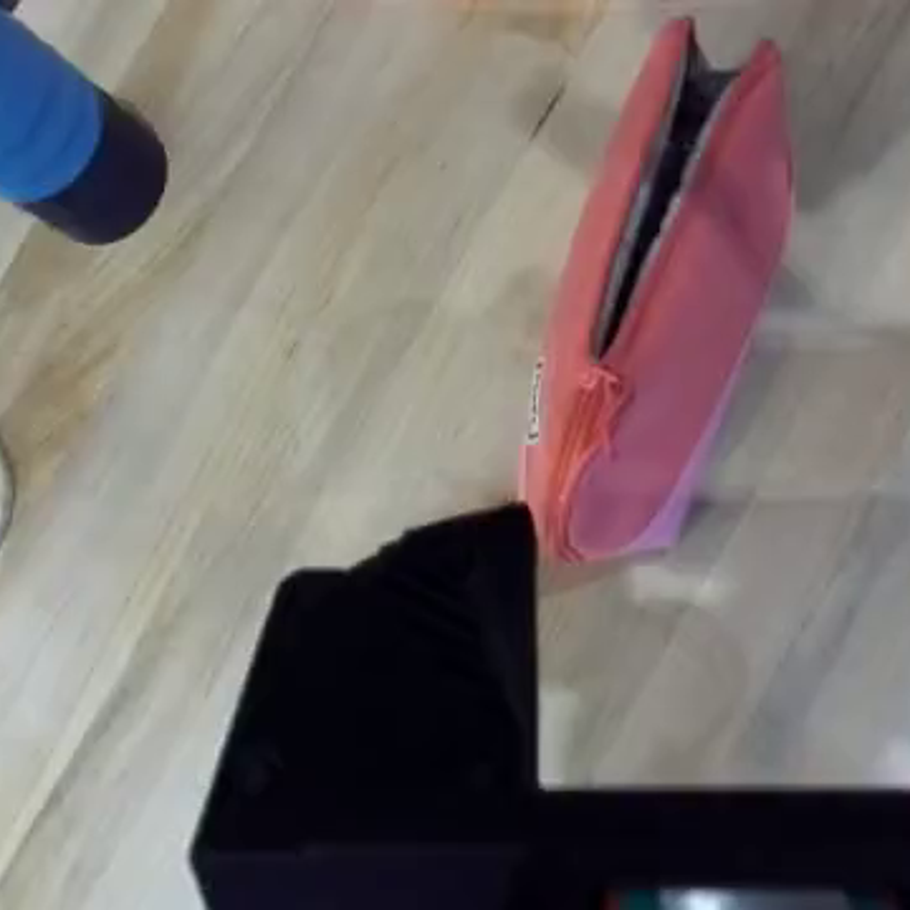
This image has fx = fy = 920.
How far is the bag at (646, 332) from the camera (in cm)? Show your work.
Actual size ≈ 20.8 cm
Edges: (565, 560), (739, 72)
Apparent size = √((739 - 565)² + (560 - 72)²) = 518 px
Depth = focal length · actual size / apparent size = 920 · 20.8 / 518 = 36.9 cm
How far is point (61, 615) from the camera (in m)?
0.475
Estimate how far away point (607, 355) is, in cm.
34.2
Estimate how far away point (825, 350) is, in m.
0.427
